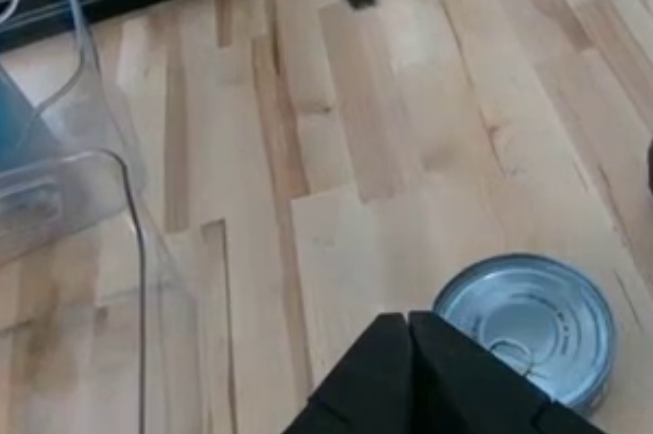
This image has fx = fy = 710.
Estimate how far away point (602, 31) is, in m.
0.478
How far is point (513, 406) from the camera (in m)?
0.073
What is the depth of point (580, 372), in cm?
30.7
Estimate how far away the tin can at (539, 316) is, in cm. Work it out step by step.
True span ≈ 8.0 cm
Edges: (472, 267), (610, 368)
Span in pixels = √((610 - 472)² + (368 - 267)²) = 171 px
Distance from the camera = focal length × true span / span in pixels = 710 × 8.0 / 171 = 33.2 cm
